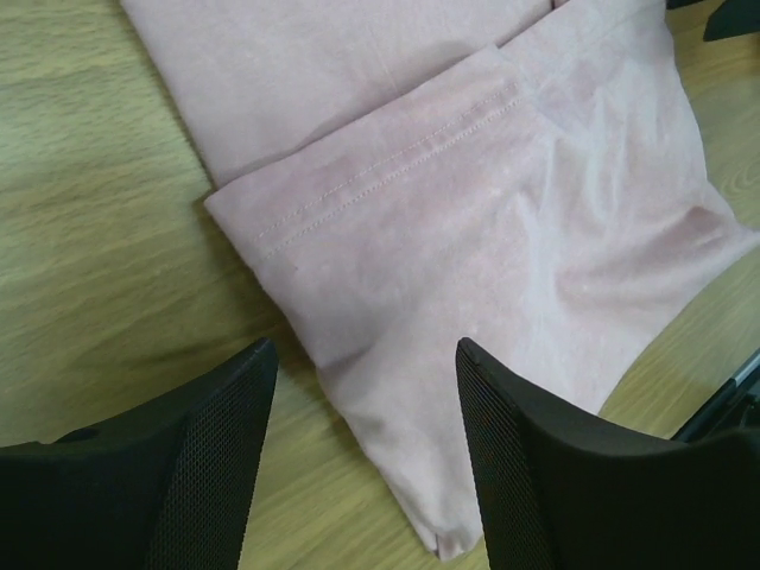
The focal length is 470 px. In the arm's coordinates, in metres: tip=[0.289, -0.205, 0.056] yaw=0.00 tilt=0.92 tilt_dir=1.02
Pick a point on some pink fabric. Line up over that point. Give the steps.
Pink fabric: pixel (526, 207)
Spot straight below the gripper: (332, 336)
Error right in the image ≈ 0.082 m
Error up in the image ≈ 0.047 m
Image right, in the arm's axes = (cos(yaw), sin(yaw)) = (cos(0.00), sin(0.00)) = (1.000, 0.000)
Image up, in the arm's axes = (-sin(yaw), cos(yaw)) = (0.000, 1.000)
Move = error right * image right + error up * image up = 0.082 * (1.000, 0.000) + 0.047 * (0.000, 1.000) = (0.082, 0.047) m
Target = tip + move = (0.289, -0.205) + (0.082, 0.047) = (0.371, -0.158) m
Length of the move = sqrt(0.082^2 + 0.047^2) = 0.095 m
Already lined up (within 0.02 m)? 0.095 >= 0.02, so no
